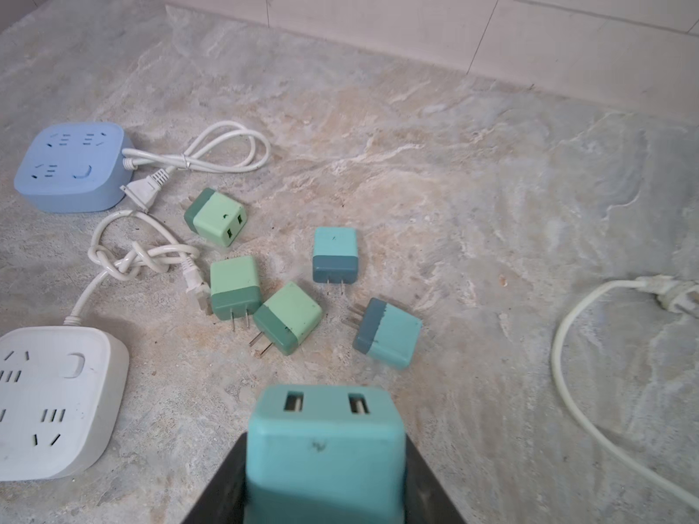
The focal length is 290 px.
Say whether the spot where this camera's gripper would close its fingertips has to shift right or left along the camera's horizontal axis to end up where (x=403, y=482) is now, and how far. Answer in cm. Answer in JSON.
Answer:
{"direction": "right", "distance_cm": 2.6}

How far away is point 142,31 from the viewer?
448 millimetres

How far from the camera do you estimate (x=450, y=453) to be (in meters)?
0.228

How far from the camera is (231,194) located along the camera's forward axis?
319 mm

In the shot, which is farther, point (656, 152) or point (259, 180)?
point (656, 152)

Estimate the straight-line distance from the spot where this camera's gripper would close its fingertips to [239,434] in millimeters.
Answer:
159

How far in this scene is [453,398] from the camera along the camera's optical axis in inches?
9.75

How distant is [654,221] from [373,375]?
0.351 m

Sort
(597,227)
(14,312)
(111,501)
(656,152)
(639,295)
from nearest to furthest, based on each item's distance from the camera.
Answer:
(111,501) < (14,312) < (639,295) < (597,227) < (656,152)

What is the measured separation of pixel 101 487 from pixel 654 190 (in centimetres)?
60.5

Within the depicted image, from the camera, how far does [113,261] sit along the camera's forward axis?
0.255 m

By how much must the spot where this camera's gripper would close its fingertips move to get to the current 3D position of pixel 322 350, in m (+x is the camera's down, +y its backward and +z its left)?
(0.017, -0.162, 0.013)

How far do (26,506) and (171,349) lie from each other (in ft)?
0.438

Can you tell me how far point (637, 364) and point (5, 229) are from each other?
615 millimetres

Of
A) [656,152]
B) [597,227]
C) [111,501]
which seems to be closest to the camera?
[111,501]

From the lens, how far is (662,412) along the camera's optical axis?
0.264 metres

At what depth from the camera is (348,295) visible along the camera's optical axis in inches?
10.98

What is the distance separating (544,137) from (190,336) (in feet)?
1.524

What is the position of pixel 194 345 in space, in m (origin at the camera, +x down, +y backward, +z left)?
(0.069, -0.240, 0.136)

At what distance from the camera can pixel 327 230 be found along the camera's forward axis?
0.918ft

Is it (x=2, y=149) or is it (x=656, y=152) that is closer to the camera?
(x=2, y=149)

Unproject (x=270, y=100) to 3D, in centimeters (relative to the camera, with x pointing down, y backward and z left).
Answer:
(-20.2, -40.0, 11.0)

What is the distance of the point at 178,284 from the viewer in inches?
10.36

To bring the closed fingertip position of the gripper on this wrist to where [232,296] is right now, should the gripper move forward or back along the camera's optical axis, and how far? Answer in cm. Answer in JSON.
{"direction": "forward", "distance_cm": 14.7}

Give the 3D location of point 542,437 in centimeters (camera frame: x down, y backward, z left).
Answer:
(13.0, -24.3, -15.0)

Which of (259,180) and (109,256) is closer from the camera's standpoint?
(109,256)

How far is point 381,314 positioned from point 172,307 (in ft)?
0.619
